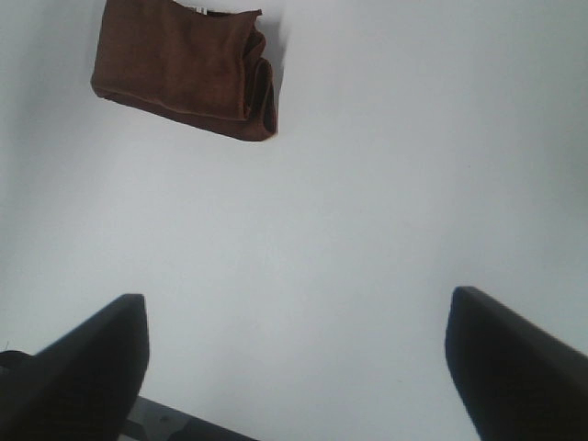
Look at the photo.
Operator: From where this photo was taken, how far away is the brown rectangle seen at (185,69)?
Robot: around 403 millimeters
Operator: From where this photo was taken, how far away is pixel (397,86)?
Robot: around 399 millimeters
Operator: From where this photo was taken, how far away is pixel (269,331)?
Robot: around 418 millimeters
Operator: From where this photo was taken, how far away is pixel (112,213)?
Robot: around 460 millimeters
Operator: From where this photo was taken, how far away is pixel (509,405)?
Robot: around 92 millimeters
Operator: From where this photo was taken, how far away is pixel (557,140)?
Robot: around 368 millimeters
